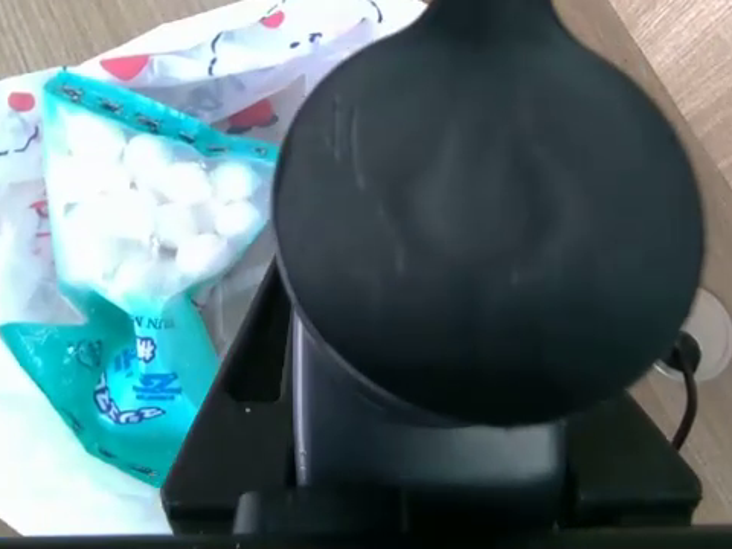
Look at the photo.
Query: Find the depth of the spot at pixel (95, 479). Report lengths in m. Leave out the unit.
Result: 0.214
Query: Find the depth of the spot at pixel (720, 229). Report lengths in m. Leave out the unit.
Result: 0.317
Query: Find the depth of the spot at pixel (136, 301). Report lengths in m. Leave out the unit.
Result: 0.210
Query: Find the depth of the spot at pixel (148, 261). Report lengths in m. Leave out the unit.
Result: 0.233
